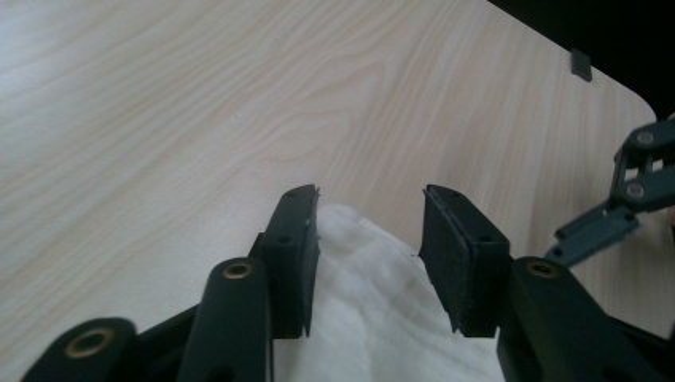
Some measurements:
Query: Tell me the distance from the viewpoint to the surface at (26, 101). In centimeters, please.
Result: 14.8
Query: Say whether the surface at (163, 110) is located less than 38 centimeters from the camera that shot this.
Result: Yes.
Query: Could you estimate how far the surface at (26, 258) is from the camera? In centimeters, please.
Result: 12.0
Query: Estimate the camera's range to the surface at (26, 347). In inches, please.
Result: 4.3
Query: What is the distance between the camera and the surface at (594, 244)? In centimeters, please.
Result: 12.6
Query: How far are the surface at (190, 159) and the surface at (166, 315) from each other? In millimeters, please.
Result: 69
